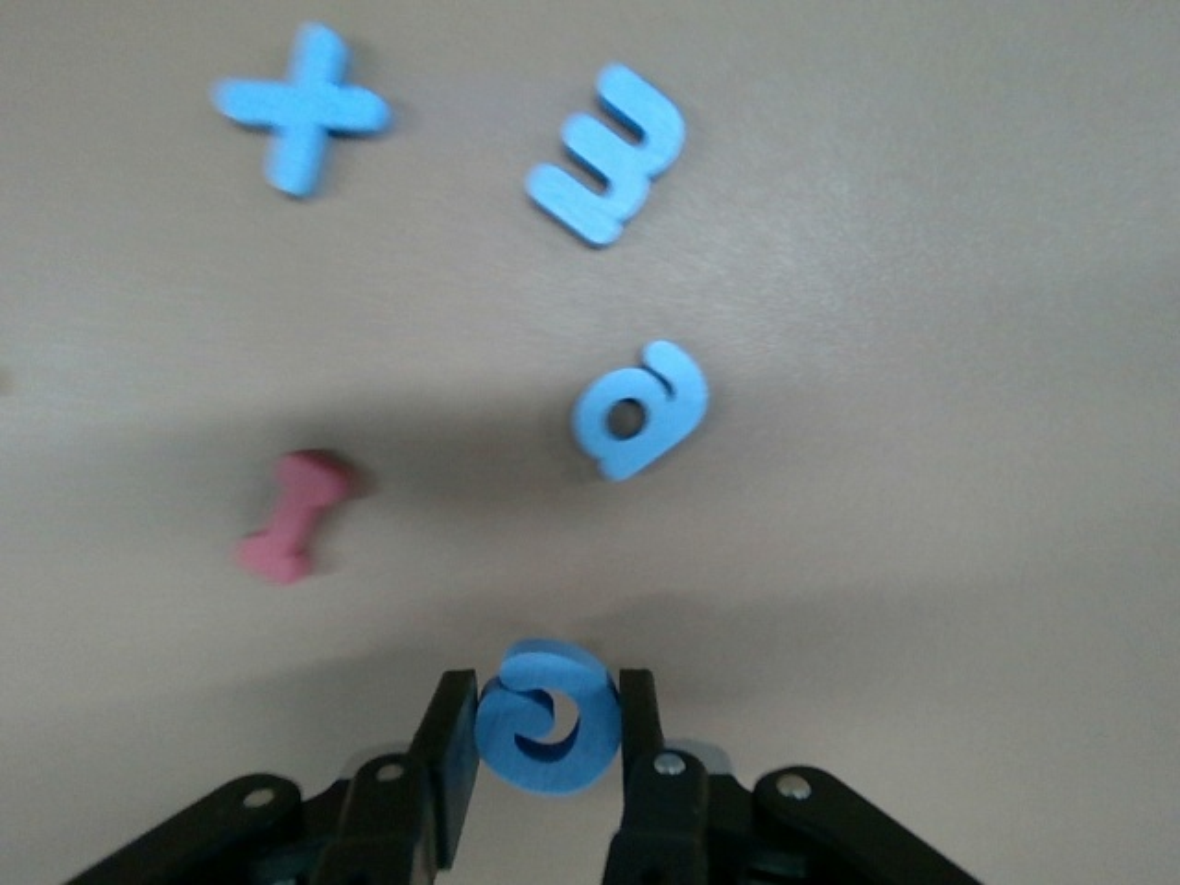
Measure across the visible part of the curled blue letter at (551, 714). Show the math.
Physical size ~ 3.2 cm
Opposite edges: (534, 793), (567, 644)
Size in the image = sqrt((567 - 534)**2 + (793 - 644)**2) = 153 px
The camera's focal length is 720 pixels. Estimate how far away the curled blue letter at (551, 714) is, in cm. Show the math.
Depth = focal length * physical size / size in the image = 720 * 3.2 / 153 = 15.1 cm
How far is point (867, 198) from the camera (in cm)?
17.3
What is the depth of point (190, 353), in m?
0.177
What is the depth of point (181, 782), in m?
0.190
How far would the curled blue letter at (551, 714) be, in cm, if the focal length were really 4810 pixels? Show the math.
Depth = focal length * physical size / size in the image = 4810 * 3.2 / 153 = 100.6 cm
